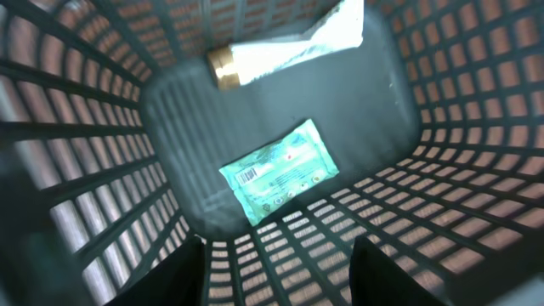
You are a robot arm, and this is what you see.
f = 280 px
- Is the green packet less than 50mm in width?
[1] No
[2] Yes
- 1
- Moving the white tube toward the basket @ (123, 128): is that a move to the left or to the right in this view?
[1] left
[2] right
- 1
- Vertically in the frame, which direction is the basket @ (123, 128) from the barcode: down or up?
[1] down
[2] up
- 2
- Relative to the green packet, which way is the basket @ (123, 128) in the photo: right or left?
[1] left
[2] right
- 1
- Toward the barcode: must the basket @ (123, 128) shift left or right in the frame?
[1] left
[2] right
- 2
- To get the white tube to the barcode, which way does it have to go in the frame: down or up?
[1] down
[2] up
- 1
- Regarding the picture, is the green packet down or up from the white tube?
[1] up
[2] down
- 2
